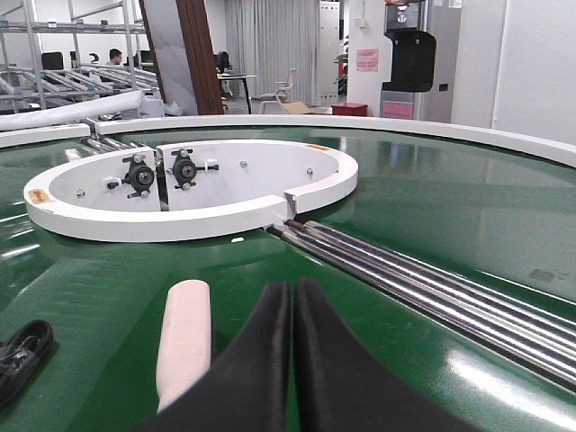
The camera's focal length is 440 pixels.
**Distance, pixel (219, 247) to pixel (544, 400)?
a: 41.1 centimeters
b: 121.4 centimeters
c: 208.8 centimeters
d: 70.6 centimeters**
a

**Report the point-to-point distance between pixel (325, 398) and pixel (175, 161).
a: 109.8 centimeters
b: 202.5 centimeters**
a

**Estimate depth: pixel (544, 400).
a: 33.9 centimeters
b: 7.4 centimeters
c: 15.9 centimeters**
a

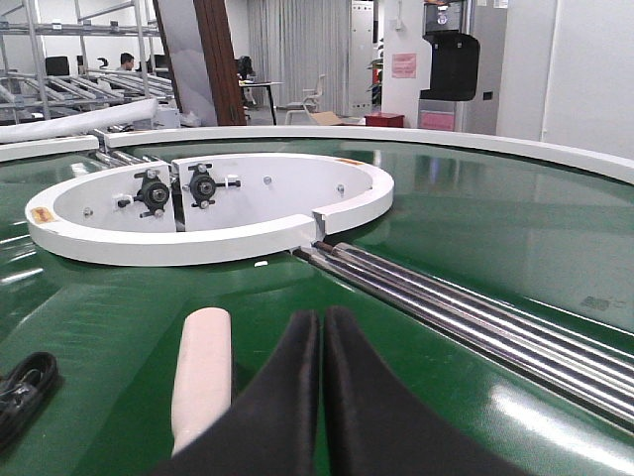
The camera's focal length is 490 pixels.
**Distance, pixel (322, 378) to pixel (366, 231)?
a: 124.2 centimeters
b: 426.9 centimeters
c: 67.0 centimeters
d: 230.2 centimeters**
c

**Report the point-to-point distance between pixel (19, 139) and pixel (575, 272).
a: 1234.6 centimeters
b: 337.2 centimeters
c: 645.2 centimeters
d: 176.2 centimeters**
d

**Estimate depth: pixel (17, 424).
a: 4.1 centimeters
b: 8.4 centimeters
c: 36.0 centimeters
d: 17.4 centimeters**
c

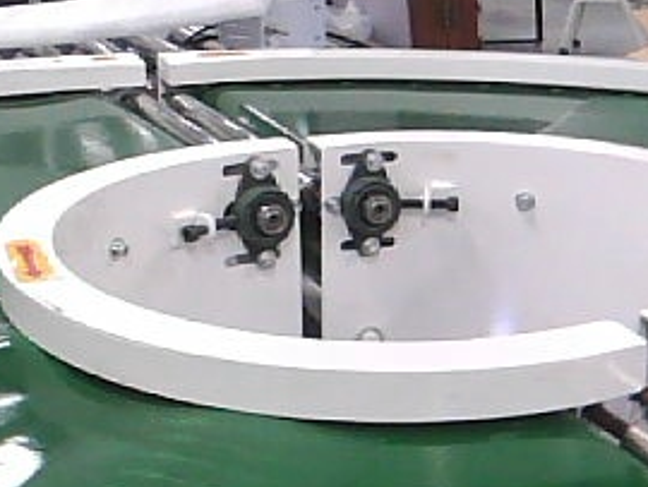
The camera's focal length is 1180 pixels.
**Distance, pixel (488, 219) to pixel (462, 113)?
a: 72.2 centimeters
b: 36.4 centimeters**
b

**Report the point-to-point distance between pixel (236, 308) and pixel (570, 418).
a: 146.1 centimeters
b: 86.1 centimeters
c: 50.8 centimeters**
c

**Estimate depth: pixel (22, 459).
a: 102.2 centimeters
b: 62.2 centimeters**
b

